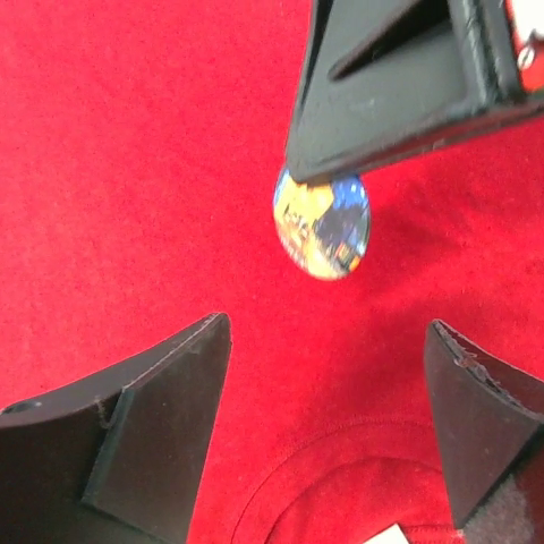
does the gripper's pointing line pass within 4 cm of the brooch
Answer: Yes
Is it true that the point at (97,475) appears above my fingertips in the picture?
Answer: No
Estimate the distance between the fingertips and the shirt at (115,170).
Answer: Roughly 19.2 cm
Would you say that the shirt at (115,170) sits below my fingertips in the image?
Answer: No
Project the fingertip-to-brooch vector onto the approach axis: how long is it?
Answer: Roughly 2.1 cm
